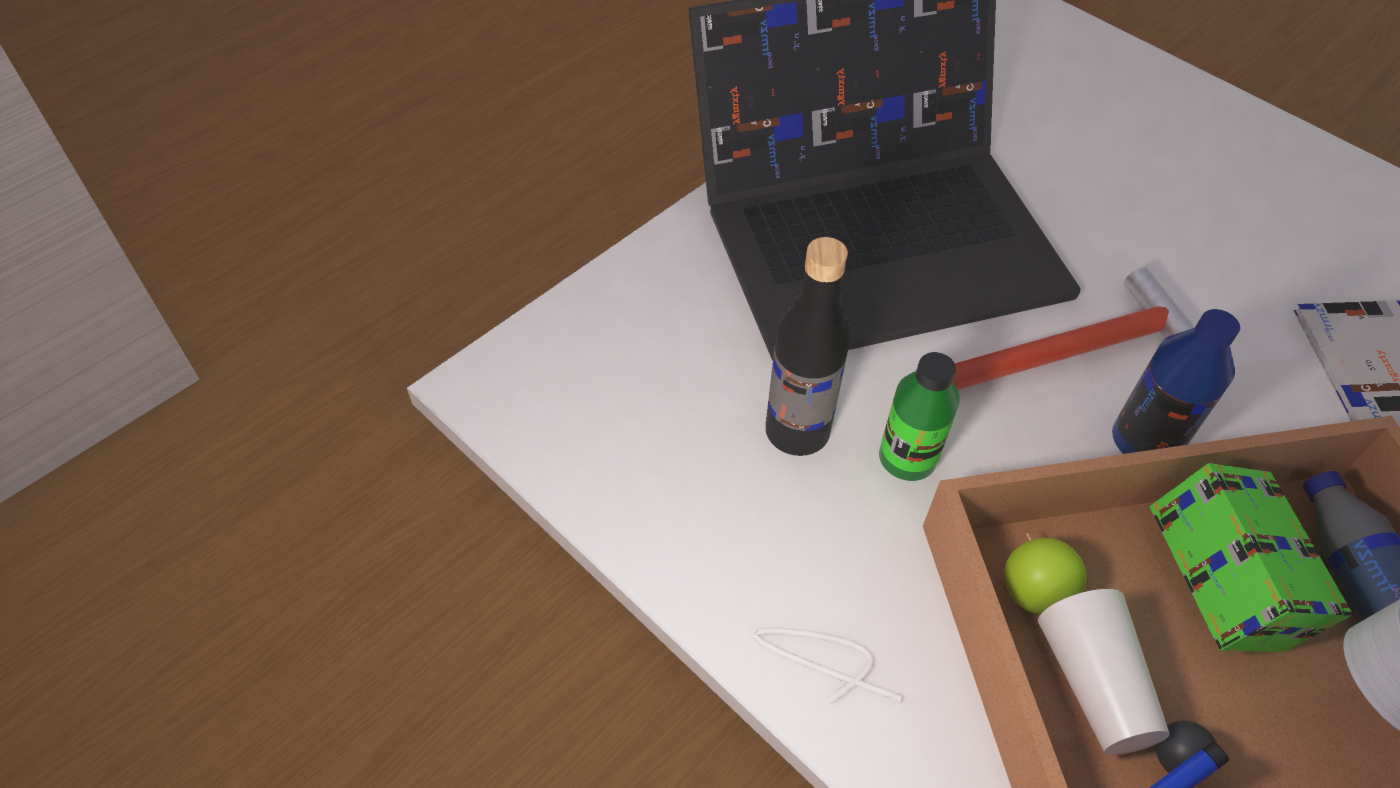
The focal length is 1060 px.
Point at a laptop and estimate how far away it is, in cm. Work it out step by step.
Position in the image: (866, 162)
Edge pixels: (707, 192), (990, 129)
Apparent size = √((990 - 707)² + (192 - 129)²) = 290 px
Physical size ≈ 32.5 cm
Distance from the camera = focal length × physical size / apparent size = 1060 × 32.5 / 290 = 118.8 cm
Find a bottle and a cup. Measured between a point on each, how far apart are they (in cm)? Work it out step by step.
Bottle: pixel (810, 355), depth ≈ 84.2 cm
Cup: pixel (1106, 669), depth ≈ 77.5 cm
Difference across the image ≈ 31.2 cm
Depth difference = 84.2 - 77.5 = 6.7 cm
Total distance = √(difference across the image² + depth difference²) = √(31.2² + 6.7²) = 31.9 cm
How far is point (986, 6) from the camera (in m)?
1.11
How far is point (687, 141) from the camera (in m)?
2.29
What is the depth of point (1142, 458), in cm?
87.1
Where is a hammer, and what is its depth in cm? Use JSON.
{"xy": [1083, 337], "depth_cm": 101.2}
